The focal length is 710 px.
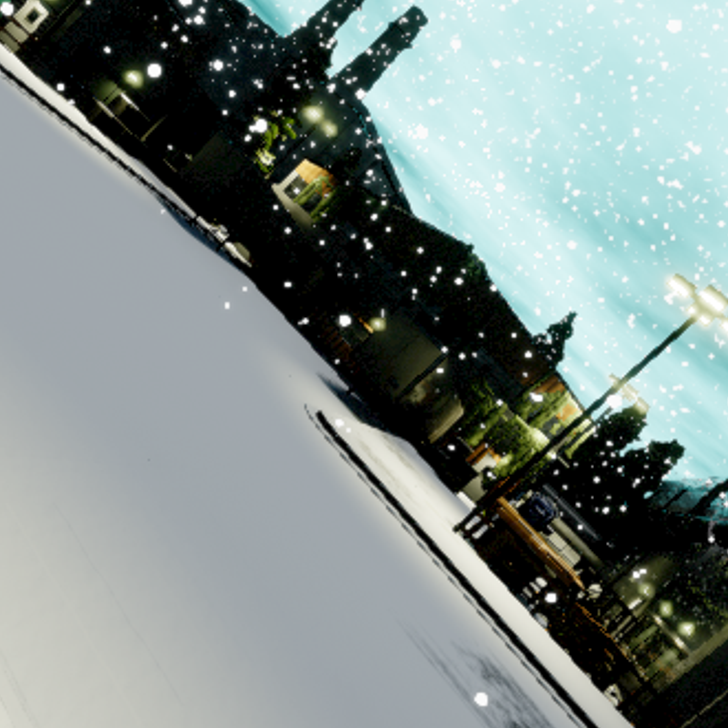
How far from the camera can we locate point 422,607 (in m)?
13.2

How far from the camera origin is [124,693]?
15.1ft

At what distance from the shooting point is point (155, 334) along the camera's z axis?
12.4 metres

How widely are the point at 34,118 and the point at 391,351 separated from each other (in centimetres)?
1520

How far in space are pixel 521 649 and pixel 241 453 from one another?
960 cm

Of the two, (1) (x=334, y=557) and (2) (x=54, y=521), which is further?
(1) (x=334, y=557)

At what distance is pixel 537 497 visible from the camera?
35672 millimetres

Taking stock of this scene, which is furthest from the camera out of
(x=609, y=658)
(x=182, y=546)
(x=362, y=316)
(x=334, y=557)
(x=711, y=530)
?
(x=362, y=316)

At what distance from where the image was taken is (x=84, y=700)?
166 inches

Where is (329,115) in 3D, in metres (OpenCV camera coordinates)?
(-3.40, -22.85, 64.47)

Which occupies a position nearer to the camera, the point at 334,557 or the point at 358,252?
the point at 334,557

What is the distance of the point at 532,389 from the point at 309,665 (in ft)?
116

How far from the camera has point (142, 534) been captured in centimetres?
642

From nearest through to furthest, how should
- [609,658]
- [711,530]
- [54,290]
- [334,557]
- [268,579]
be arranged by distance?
[268,579], [54,290], [334,557], [609,658], [711,530]

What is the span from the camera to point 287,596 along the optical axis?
27.1ft

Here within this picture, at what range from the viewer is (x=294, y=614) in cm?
806

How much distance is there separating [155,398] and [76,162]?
13858mm

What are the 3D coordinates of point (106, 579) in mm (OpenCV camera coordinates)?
(-2039, 1700, 5379)

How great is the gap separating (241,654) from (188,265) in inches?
709

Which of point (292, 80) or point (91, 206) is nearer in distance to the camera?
point (91, 206)

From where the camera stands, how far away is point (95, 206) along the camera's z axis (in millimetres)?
17364

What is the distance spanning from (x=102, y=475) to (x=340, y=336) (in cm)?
3793

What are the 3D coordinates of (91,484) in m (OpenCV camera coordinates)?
(-2.56, 1.13, 6.32)
